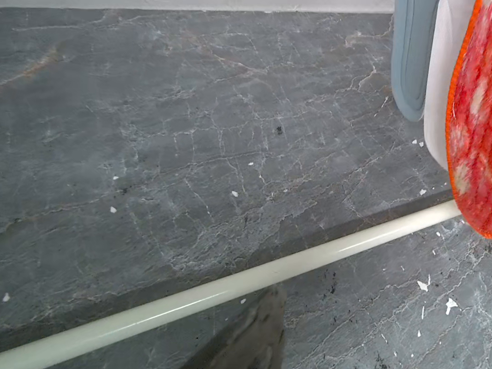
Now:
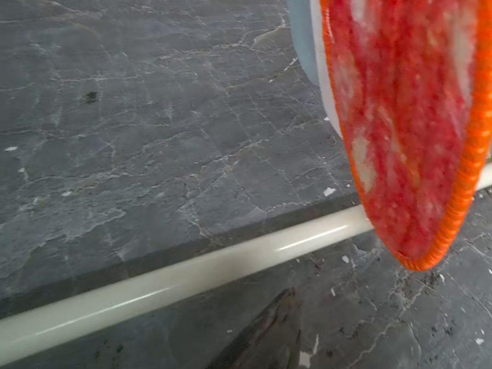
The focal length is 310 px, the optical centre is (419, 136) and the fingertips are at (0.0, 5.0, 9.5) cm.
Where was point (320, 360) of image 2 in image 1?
[432, 288]
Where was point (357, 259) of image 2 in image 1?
[444, 234]
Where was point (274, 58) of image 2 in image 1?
[374, 98]
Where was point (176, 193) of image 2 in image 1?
[339, 191]
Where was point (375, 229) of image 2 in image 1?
[463, 216]
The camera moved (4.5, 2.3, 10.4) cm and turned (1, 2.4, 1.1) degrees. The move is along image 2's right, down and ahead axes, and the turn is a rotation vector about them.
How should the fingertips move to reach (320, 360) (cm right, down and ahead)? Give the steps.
In image 1: (432, 288)
Lens distortion: small
Corrected for the turn = (432, 288) rotated by (-1, -2.4, -1.1) degrees = (422, 294)
Disparity in x = 422 − 320 = 102 px
Pixels from centre = 422 − 419 = 3 px
Depth = (focal length × move right − pixels from centre × move ahead) ÷ disparity = (310 × 4.5 − 3 × 10.4) ÷ 102 = (1395 − 31.2) ÷ 102 = 1363.8 ÷ 102 = 13.4 cm
Right of the camera ≈ -4.3 cm
Down from the camera ≈ 9.1 cm
From the fingertips = (right, down, depth) − fingertips = (-4.3, 9.1, 13.4) − (0.0, 5.0, 9.5) = (-4.3, 4.1, 3.9) cm
Would closing now pinch that exact spot? no
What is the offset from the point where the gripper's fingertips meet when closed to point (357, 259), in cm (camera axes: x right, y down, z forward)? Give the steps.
In image 1: (444, 234)
Lens distortion: small
Corrected for the turn = (444, 234) rotated by (-1, -2.4, -1.1) degrees = (433, 239)
Disparity in x = 433 − 357 = 76 px
Pixels from centre = 433 − 419 = 14 px
Depth = (focal length × move right − pixels from centre × move ahead) ÷ disparity = (310 × 4.5 − 14 × 10.4) ÷ 76 = (1395 − 145.6) ÷ 76 = 1249.4 ÷ 76 = 16.4 cm
Right of the camera ≈ -3.3 cm
Down from the camera ≈ 6.1 cm
From the fingertips = (right, down, depth) − fingertips = (-3.3, 6.1, 16.4) − (0.0, 5.0, 9.5) = (-3.3, 1.1, 6.9) cm
Would closing now pinch that exact spot? no
